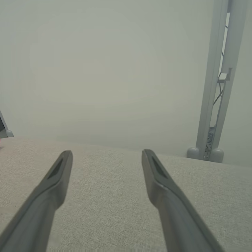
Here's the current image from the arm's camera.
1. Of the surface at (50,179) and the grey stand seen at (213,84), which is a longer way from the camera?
the grey stand seen at (213,84)
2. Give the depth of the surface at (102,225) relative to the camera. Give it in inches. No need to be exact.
It's about 8 inches away.
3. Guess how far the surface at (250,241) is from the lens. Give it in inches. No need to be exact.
Roughly 8 inches.
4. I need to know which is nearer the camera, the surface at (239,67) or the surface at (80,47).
The surface at (239,67), I think.
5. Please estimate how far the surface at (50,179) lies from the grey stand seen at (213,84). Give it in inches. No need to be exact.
It's about 23 inches.
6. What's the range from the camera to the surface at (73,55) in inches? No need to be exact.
25 inches.
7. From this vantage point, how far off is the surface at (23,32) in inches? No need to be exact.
It's 26 inches away.
